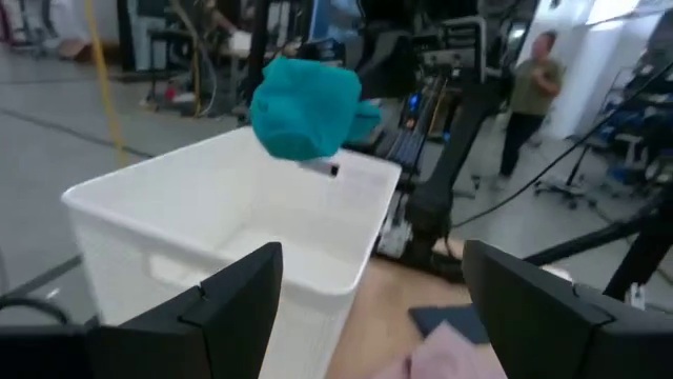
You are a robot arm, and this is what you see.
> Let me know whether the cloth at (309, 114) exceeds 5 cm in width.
Yes
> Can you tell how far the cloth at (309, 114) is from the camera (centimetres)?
23.1 cm from the camera.
